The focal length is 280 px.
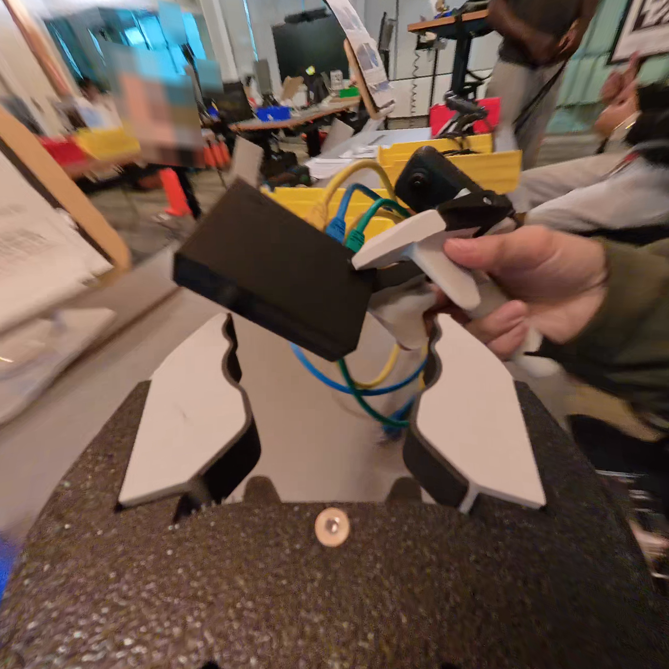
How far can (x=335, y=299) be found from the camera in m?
0.130

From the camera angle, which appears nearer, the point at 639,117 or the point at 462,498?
the point at 462,498

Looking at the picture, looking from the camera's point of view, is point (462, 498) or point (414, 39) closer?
point (462, 498)

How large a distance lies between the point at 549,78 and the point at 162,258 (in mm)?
1988

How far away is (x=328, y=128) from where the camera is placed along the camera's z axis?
392.9cm

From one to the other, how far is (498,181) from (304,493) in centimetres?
69.5

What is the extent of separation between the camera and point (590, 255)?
0.171 meters

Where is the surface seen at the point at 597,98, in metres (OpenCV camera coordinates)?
(3.746, -3.364, 3.999)

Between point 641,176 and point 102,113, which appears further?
point 102,113

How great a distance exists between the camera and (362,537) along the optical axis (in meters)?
0.048

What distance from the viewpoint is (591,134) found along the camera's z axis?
3556mm

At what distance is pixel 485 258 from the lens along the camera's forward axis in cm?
15.7

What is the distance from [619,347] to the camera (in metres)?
0.185

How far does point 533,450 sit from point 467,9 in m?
2.992

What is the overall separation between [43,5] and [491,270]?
7564mm

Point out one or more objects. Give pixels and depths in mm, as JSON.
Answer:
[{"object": "black switch", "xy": [268, 268], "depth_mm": 119}, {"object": "table", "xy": [307, 452], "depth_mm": 267}]

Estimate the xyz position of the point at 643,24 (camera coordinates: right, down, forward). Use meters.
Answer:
(1.207, -1.208, 1.095)

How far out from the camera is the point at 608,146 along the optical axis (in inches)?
41.03
